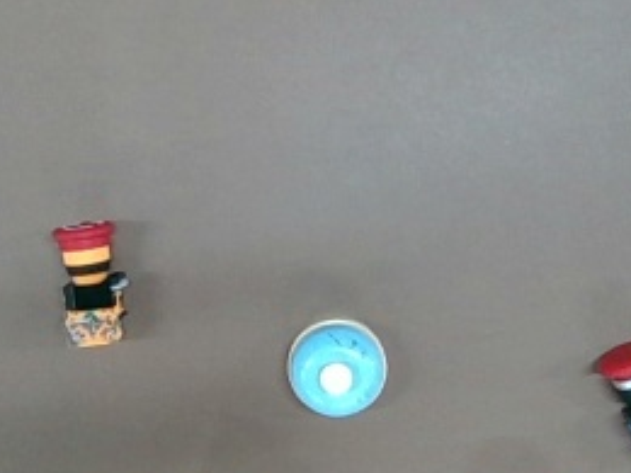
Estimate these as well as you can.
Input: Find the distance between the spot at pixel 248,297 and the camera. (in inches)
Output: 24.3 inches
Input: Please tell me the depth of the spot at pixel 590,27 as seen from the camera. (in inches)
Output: 23.6 inches
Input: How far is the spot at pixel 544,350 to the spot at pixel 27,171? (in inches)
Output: 14.1 inches
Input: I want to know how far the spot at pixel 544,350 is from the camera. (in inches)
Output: 24.3 inches
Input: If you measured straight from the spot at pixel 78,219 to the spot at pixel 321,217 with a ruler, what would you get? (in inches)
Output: 6.3 inches
